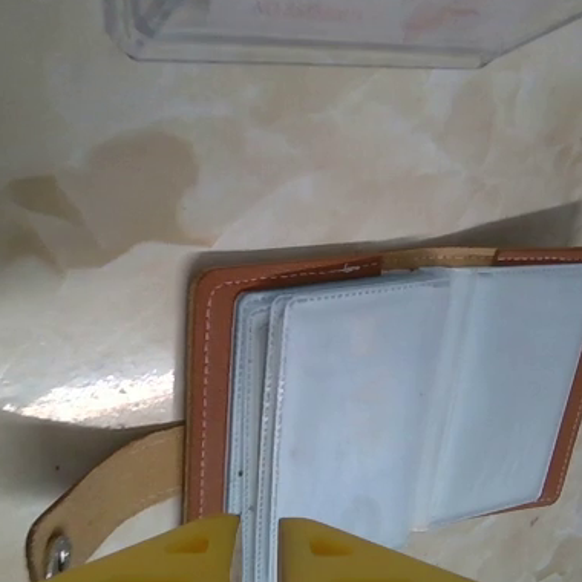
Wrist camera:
Q1. how far ahead of the gripper tips is the tan strap @ (138, 477) along its axis
A rough figure will do.
A1. Close to 2 inches.

Q2. Does the end effector need a leftward or rightward shift to align with the tan strap @ (138, 477)?
A2. I'm going with left.

